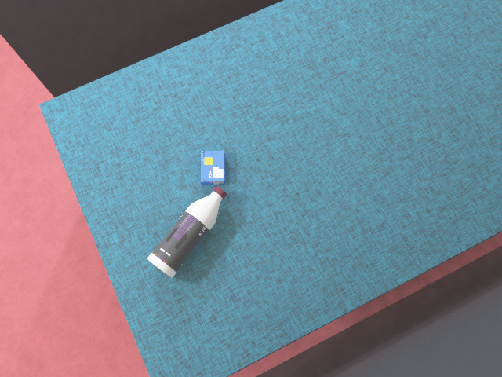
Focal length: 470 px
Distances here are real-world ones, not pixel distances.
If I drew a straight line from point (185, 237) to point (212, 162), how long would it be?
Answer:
18.7 centimeters.
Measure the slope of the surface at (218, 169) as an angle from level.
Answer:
0°.
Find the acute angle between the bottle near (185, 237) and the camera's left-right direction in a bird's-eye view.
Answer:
53°.
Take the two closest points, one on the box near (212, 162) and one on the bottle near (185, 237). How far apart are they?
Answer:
1.6 centimeters.
